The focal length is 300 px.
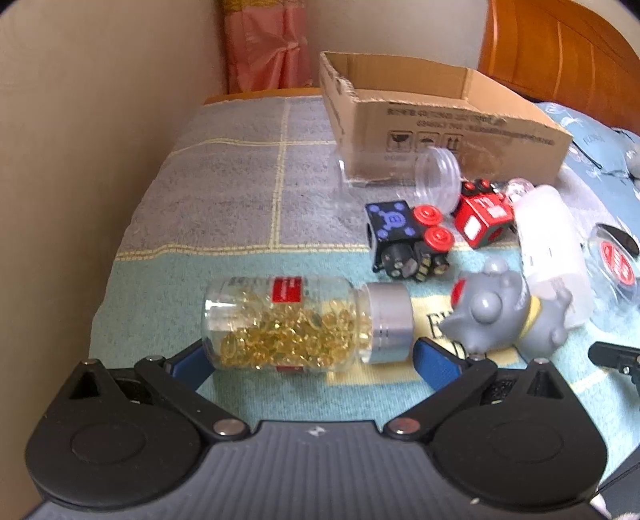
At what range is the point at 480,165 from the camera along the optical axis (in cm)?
23.2

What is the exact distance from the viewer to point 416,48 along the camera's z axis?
868mm

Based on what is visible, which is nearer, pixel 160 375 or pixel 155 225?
pixel 160 375

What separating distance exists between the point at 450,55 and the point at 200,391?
51.73 inches

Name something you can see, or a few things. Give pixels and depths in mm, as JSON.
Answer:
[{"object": "red cube", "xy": [484, 218], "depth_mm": 183}]

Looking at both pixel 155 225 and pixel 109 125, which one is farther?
pixel 109 125

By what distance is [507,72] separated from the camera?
746mm

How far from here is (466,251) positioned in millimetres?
200

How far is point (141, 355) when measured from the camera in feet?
0.48

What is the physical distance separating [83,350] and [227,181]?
0.21 m

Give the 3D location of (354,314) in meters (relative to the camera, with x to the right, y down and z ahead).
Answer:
(0.015, 0.019, 0.120)

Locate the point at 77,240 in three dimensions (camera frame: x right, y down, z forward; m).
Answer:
(-0.228, -0.027, 0.215)

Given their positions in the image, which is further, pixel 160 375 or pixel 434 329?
pixel 434 329

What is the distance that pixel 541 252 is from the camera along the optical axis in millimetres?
139

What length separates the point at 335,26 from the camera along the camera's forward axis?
80.5 centimetres

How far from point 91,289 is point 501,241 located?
1.240ft

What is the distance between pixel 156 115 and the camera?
358 mm

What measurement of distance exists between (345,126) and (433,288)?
0.468 feet
